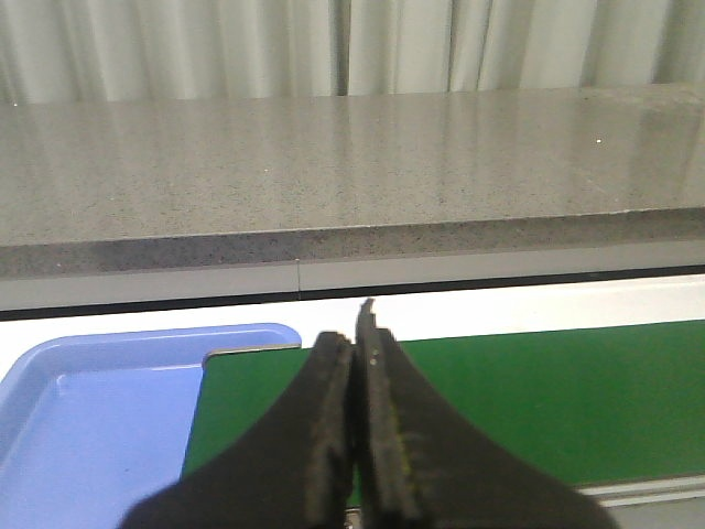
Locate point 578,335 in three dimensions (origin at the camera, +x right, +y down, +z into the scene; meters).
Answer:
(0.188, 0.080, 0.453)

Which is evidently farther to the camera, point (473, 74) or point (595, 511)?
point (473, 74)

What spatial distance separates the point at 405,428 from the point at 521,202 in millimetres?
592

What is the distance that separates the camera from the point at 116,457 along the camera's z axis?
0.44 meters

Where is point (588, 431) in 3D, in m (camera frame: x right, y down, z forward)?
(0.159, 0.129, 0.368)

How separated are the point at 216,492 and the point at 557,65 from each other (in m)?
1.30

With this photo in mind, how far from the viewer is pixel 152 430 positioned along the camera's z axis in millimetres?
461

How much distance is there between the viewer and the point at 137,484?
416 mm

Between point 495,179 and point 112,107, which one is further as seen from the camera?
point 112,107

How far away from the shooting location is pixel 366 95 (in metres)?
1.17

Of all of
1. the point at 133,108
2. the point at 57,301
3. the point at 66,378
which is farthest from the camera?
the point at 133,108

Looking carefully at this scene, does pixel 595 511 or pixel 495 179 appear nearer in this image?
pixel 595 511

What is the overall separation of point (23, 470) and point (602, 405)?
44.4cm

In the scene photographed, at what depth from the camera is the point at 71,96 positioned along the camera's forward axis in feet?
3.73

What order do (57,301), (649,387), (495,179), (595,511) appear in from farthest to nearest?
(495,179) → (57,301) → (649,387) → (595,511)

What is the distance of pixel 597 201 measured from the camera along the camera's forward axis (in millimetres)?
623

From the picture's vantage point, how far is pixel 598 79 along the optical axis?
49.68 inches

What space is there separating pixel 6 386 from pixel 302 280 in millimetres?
297

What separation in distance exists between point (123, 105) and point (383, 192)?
710 mm

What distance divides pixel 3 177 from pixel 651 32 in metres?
1.25

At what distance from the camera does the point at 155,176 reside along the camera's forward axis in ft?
2.42

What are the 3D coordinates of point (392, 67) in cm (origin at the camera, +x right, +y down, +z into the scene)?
(8.5, -37.1, 116.8)

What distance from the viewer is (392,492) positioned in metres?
0.07
